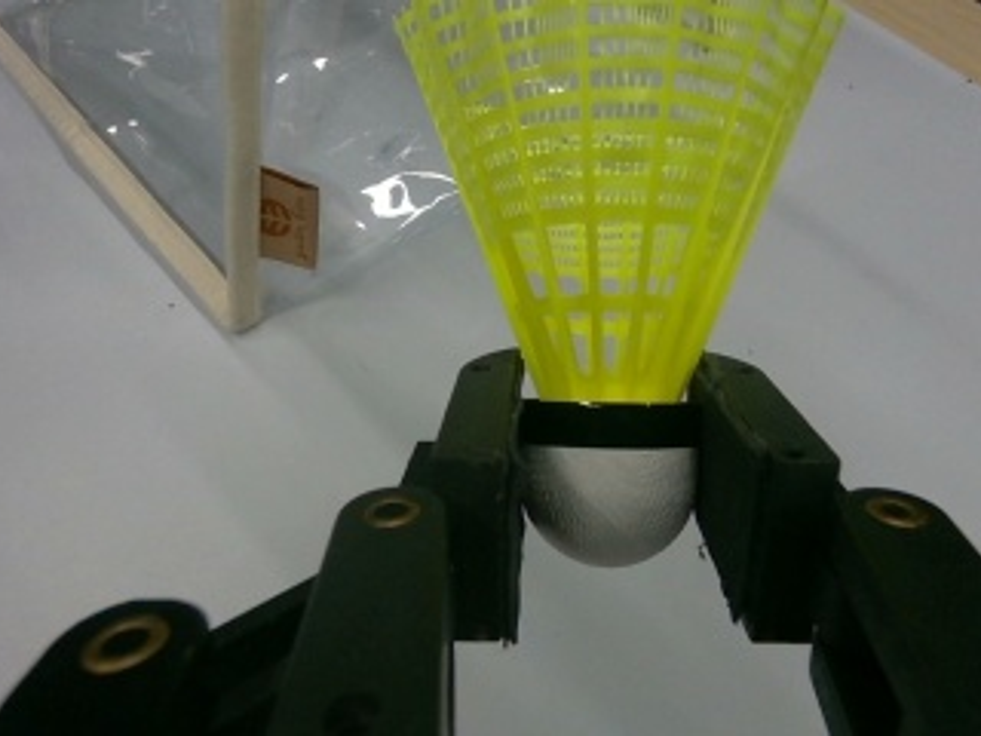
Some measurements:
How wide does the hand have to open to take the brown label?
1.7 centimeters.
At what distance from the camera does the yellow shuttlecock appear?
7.9 centimeters.
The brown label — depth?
19.8 centimeters.
